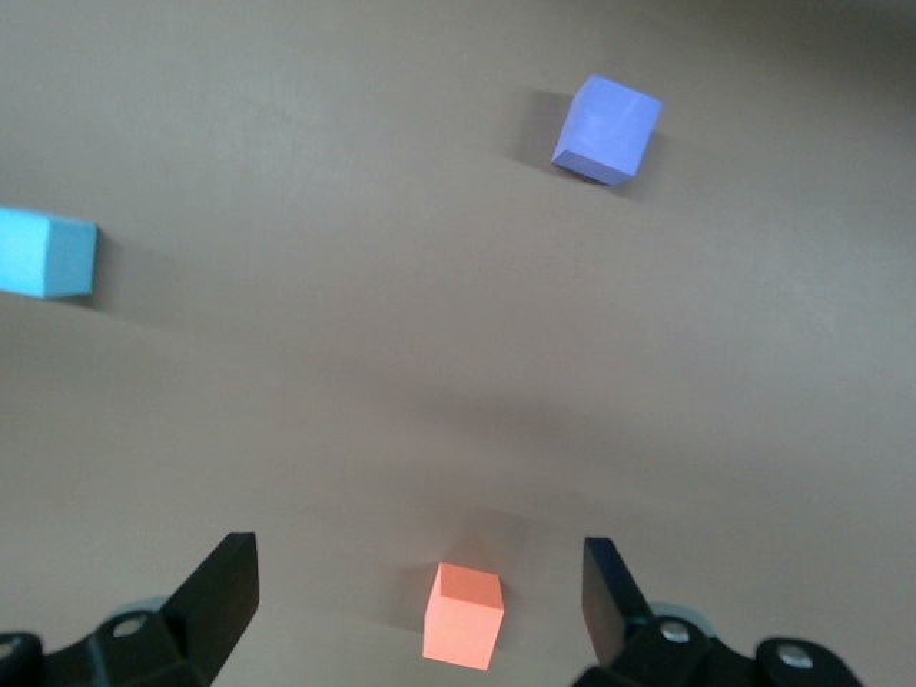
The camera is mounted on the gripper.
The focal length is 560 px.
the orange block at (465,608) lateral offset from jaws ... right: 18mm
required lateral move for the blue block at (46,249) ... left
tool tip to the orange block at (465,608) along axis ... 309mm
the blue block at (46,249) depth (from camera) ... 421mm
